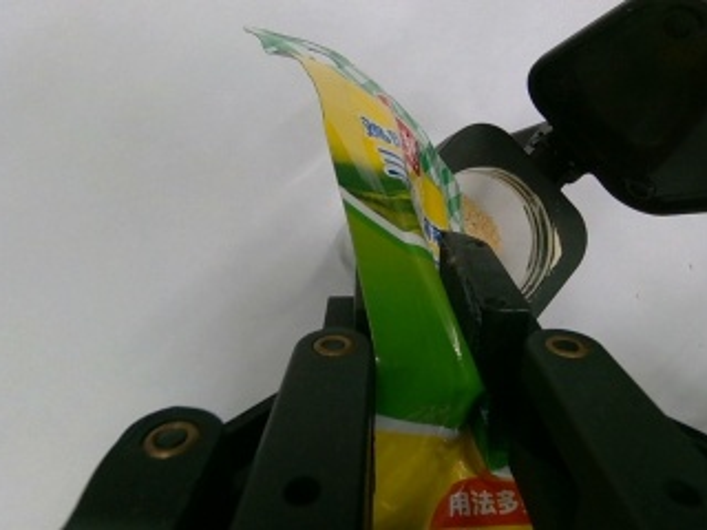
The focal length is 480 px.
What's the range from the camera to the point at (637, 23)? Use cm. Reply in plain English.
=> The point at (637, 23) has a depth from the camera of 12.1 cm.
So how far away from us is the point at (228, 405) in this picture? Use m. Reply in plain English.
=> The distance from the camera to the point at (228, 405) is 0.244 m.
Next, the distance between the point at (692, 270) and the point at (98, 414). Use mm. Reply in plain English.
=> The actual distance between the point at (692, 270) and the point at (98, 414) is close to 354 mm.
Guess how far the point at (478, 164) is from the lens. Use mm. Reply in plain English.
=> From where the picture was taken, the point at (478, 164) is about 180 mm away.
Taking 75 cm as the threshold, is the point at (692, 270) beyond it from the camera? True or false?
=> false
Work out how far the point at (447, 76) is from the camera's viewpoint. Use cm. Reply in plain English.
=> The point at (447, 76) lies at roughly 26.0 cm from the camera.
